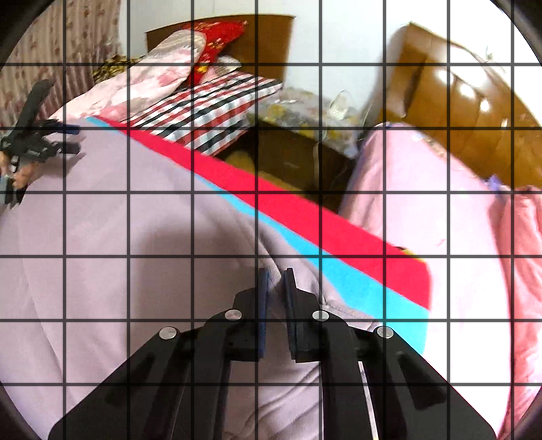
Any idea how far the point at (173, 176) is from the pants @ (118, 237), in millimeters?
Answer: ~87 mm.
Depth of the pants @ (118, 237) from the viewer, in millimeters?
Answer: ~153 mm.
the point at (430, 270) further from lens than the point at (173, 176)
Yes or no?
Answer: Yes.
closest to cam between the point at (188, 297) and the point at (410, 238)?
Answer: The point at (188, 297).
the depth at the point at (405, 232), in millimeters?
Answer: ~350 mm.
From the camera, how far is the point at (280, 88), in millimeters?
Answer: ~1052 mm.
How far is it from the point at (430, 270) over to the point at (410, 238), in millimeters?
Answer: ~78 mm.
